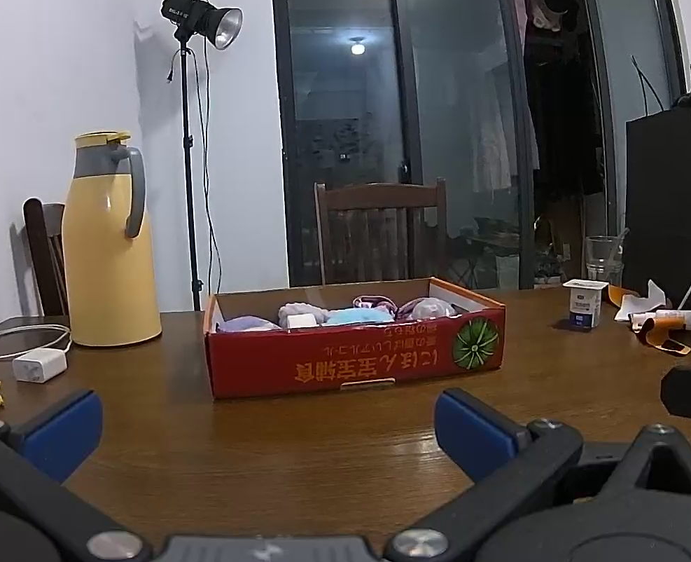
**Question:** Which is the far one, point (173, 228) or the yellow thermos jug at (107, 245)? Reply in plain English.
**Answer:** The more distant is point (173, 228).

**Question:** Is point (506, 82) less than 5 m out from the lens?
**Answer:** Yep

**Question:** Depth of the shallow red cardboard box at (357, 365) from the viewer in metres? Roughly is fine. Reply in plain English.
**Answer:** Roughly 0.5 m from the viewpoint.

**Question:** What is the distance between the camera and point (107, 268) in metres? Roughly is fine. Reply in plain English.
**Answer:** Somewhere near 0.7 m.

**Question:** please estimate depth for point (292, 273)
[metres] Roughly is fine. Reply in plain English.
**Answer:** 2.3 m.

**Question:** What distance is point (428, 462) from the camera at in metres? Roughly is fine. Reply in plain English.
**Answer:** Estimated at 0.4 m.

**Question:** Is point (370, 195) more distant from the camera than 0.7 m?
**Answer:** Yep

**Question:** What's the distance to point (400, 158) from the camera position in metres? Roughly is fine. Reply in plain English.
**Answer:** Somewhere near 2.4 m.

